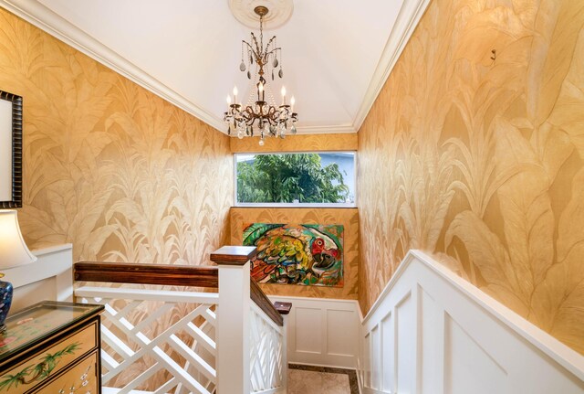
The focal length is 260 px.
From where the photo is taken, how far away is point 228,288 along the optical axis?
49.6 inches

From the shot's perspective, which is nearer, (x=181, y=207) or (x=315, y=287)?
(x=181, y=207)

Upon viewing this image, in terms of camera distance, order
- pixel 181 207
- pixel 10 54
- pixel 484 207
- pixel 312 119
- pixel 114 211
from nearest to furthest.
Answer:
1. pixel 484 207
2. pixel 10 54
3. pixel 114 211
4. pixel 181 207
5. pixel 312 119

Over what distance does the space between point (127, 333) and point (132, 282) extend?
0.93ft

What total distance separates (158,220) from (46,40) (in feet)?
4.66

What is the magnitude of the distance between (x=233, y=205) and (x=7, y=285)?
3.12 meters

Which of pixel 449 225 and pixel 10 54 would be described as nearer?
pixel 449 225

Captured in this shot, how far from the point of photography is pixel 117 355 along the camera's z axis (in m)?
1.81

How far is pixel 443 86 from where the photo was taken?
105 centimetres

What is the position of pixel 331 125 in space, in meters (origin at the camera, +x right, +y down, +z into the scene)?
(0.57, -1.02, 3.72)

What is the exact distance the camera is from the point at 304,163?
3.95 m

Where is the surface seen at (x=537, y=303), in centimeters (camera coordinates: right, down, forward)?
(54, 23, 57)

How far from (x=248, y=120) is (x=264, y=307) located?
4.50 ft

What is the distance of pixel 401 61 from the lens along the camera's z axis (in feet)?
5.20

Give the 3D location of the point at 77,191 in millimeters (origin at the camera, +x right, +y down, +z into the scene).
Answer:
(-1303, -33, 1576)

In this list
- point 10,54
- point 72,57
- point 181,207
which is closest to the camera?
point 10,54

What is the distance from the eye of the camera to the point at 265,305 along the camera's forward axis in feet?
5.67

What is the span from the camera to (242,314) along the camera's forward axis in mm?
1250

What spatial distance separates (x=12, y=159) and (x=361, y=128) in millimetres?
3198

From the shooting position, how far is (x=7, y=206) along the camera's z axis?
120 cm

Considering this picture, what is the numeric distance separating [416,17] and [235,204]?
3.36 meters

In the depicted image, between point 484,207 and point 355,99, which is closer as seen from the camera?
point 484,207

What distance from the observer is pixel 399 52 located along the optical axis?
1.61 metres
